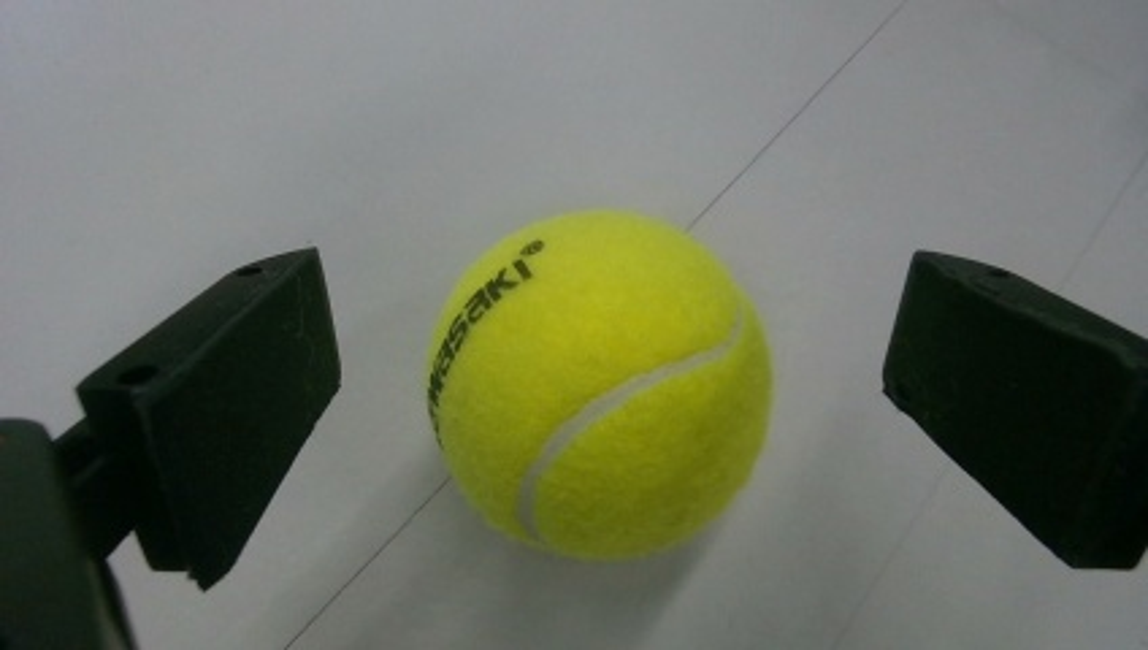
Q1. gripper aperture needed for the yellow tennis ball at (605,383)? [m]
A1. 0.06 metres

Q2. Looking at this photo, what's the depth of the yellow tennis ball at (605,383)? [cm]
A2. 9 centimetres

